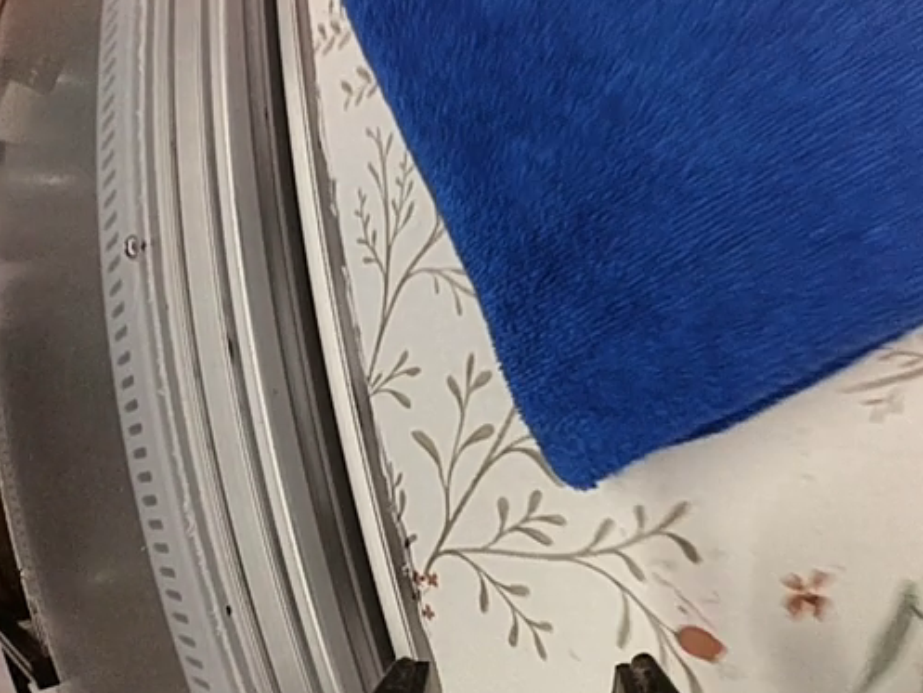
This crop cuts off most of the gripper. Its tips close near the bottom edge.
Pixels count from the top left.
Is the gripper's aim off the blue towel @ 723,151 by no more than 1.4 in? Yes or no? No
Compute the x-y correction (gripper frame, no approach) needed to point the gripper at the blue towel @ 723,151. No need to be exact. 0.03 m to the right / 0.08 m up
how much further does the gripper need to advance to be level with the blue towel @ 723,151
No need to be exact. 0.04 m
